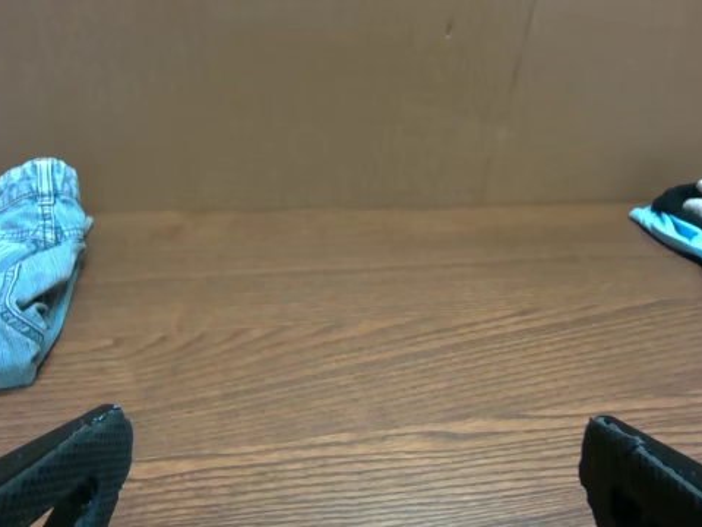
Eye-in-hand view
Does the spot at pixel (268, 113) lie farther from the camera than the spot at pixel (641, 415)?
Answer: yes
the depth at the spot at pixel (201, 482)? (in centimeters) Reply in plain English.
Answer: The z-distance from the camera to the spot at pixel (201, 482) is 27.2cm.
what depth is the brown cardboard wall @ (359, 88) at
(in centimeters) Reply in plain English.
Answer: The picture puts the brown cardboard wall @ (359, 88) at a depth of 55.2cm.
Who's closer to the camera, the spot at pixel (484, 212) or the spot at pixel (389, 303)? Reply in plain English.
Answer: Between the spot at pixel (484, 212) and the spot at pixel (389, 303), the one closer to the camera is the spot at pixel (389, 303).
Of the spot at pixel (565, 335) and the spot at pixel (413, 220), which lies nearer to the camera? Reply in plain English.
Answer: Of the spot at pixel (565, 335) and the spot at pixel (413, 220), the one in front from the camera's view is the spot at pixel (565, 335).
